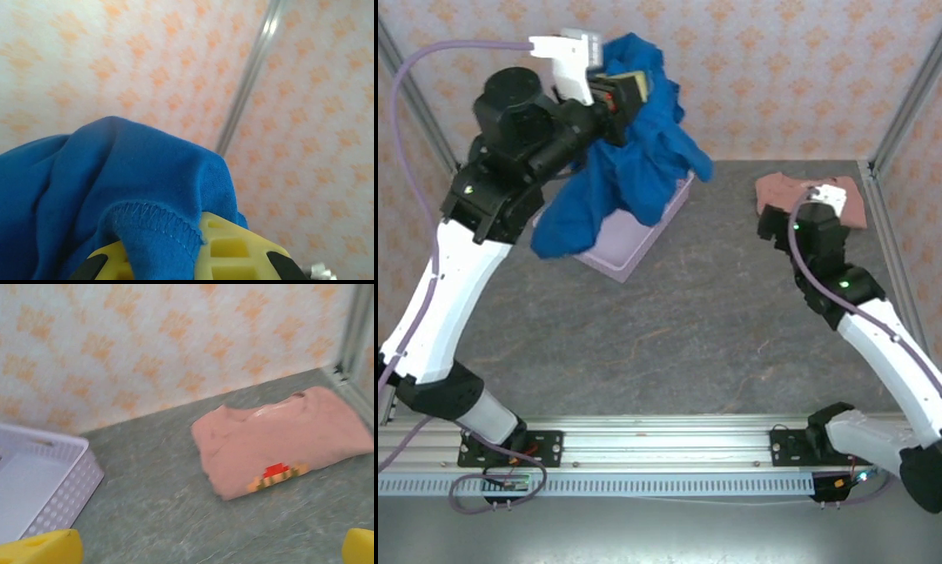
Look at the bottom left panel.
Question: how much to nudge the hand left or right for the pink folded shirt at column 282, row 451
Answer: 108 mm right

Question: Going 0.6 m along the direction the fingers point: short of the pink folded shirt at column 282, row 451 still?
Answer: Nope

